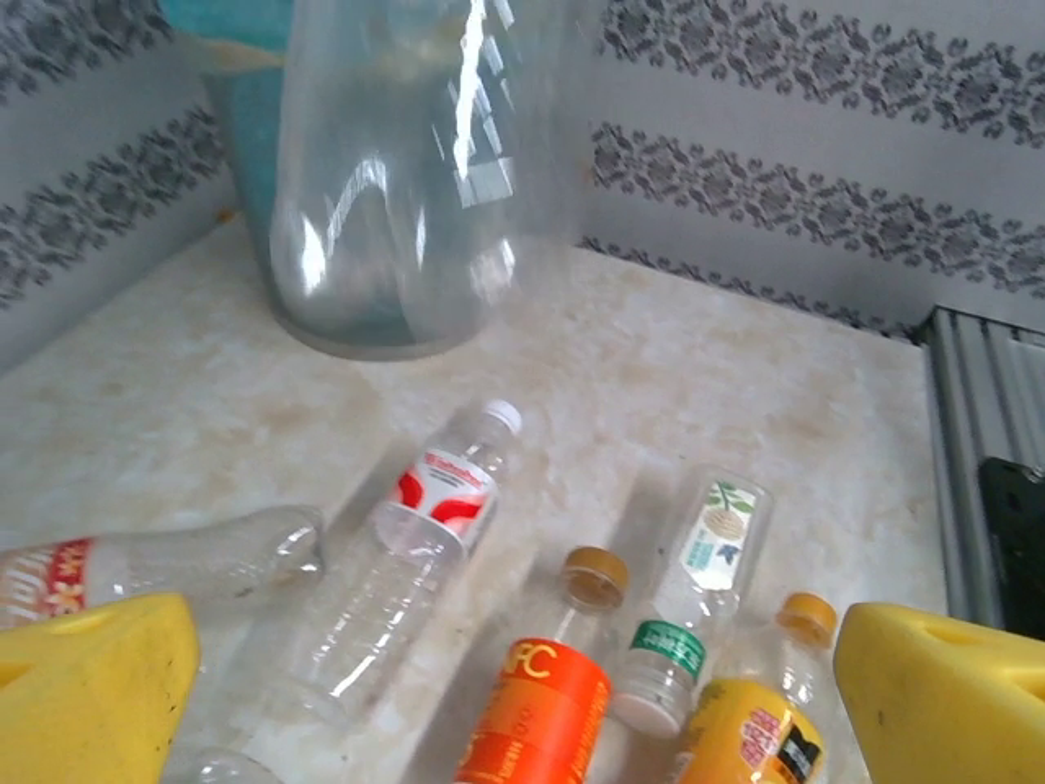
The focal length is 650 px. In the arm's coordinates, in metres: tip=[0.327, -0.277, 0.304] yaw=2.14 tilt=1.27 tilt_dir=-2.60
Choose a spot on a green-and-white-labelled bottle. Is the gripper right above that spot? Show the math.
Green-and-white-labelled bottle: pixel (707, 564)
Where the gripper would land: below the picture
Error right in the picture ~ 0.125 m
Error up in the picture ~ 0.157 m
Picture right, in the arm's axes = (cos(yaw), sin(yaw)) = (cos(2.14), sin(2.14)) = (-0.539, 0.842)
Picture up, in the arm's axes = (-sin(yaw), cos(yaw)) = (-0.842, -0.539)
Move = error right * picture right + error up * picture up = 0.125 * (-0.539, 0.842) + 0.157 * (-0.842, -0.539) = (-0.200, 0.021) m
New position = tip + move = (0.327, -0.277) + (-0.200, 0.021) = (0.127, -0.256) m
Distance to move = sqrt((-0.200)**2 + 0.021**2) = 0.201 m
Lined up (within 0.02 m)? 0.201 >= 0.02, so no
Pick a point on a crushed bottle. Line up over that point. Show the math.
Crushed bottle: pixel (180, 564)
Where the gripper would land: below the picture
Error right in the picture ~ -0.170 m
Error up in the picture ~ 0.149 m
Picture right, in the arm's axes = (cos(yaw), sin(yaw)) = (cos(2.14), sin(2.14)) = (-0.539, 0.842)
Picture up, in the arm's axes = (-sin(yaw), cos(yaw)) = (-0.842, -0.539)
Move = error right * picture right + error up * picture up = -0.170 * (-0.539, 0.842) + 0.149 * (-0.842, -0.539) = (-0.034, -0.223) m
New position = tip + move = (0.327, -0.277) + (-0.034, -0.223) = (0.293, -0.500) m
Distance to move = sqrt((-0.034)**2 + (-0.223)**2) = 0.226 m
Lined up before the move (within 0.02 m)? 0.226 >= 0.02, so no
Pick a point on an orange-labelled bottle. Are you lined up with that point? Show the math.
Orange-labelled bottle: pixel (531, 719)
Where the gripper would land: below the picture
Error right in the picture ~ 0.024 m
Error up in the picture ~ 0.070 m
Picture right, in the arm's axes = (cos(yaw), sin(yaw)) = (cos(2.14), sin(2.14)) = (-0.539, 0.842)
Picture up, in the arm's axes = (-sin(yaw), cos(yaw)) = (-0.842, -0.539)
Move = error right * picture right + error up * picture up = 0.024 * (-0.539, 0.842) + 0.070 * (-0.842, -0.539) = (-0.072, -0.018) m
New position = tip + move = (0.327, -0.277) + (-0.072, -0.018) = (0.255, -0.295) m
Distance to move = sqrt((-0.072)**2 + (-0.018)**2) = 0.074 m
Lined up (within 0.02 m)? 0.074 >= 0.02, so no
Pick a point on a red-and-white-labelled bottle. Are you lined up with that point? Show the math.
Red-and-white-labelled bottle: pixel (438, 497)
Where the gripper would land: below the picture
Error right in the picture ~ -0.030 m
Error up in the picture ~ 0.190 m
Picture right, in the arm's axes = (cos(yaw), sin(yaw)) = (cos(2.14), sin(2.14)) = (-0.539, 0.842)
Picture up, in the arm's axes = (-sin(yaw), cos(yaw)) = (-0.842, -0.539)
Move = error right * picture right + error up * picture up = -0.030 * (-0.539, 0.842) + 0.190 * (-0.842, -0.539) = (-0.144, -0.128) m
New position = tip + move = (0.327, -0.277) + (-0.144, -0.128) = (0.183, -0.405) m
Distance to move = sqrt((-0.144)**2 + (-0.128)**2) = 0.193 m
Lined up (within 0.02 m)? 0.193 >= 0.02, so no
